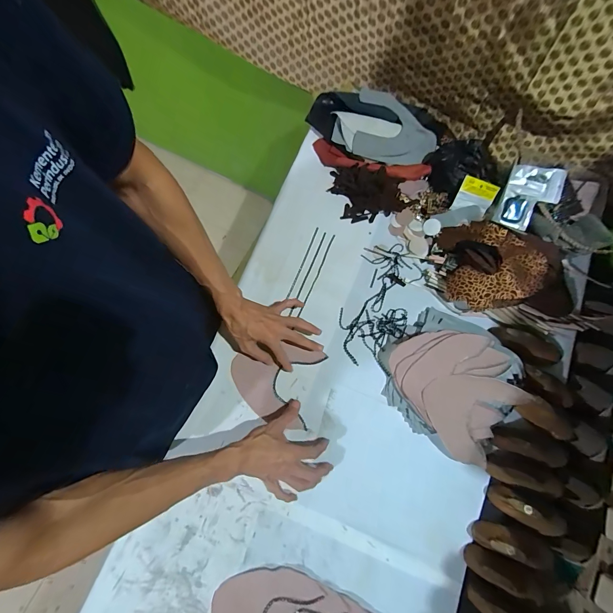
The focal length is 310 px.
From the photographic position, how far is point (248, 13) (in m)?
0.752

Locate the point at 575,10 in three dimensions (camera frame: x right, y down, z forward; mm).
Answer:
(417, -458, 485)

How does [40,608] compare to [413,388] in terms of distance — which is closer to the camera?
[413,388]

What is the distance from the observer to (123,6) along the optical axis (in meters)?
1.003

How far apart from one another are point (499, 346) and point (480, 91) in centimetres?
52.9

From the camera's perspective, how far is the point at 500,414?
570 mm

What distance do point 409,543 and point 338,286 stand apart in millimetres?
484

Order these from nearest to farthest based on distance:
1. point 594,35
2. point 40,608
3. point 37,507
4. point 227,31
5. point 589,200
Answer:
1. point 37,507
2. point 594,35
3. point 589,200
4. point 227,31
5. point 40,608

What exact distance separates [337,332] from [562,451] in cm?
46.4

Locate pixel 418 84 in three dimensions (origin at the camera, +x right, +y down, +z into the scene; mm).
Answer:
(256, -508, 717)

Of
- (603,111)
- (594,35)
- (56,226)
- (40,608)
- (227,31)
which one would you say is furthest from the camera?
(40,608)

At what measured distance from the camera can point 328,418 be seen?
595 mm

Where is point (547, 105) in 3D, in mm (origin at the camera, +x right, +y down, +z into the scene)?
(468, -391, 609)

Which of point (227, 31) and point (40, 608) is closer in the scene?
point (227, 31)

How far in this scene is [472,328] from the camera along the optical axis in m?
0.617

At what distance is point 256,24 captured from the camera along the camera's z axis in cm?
76.4

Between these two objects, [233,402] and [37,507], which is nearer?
[37,507]

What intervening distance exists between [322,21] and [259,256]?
0.537 metres

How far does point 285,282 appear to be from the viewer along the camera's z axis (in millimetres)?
656

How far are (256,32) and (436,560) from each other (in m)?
1.206

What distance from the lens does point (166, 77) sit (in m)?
1.152

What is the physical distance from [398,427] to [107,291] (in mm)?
537

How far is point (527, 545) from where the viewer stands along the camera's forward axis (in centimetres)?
54.6
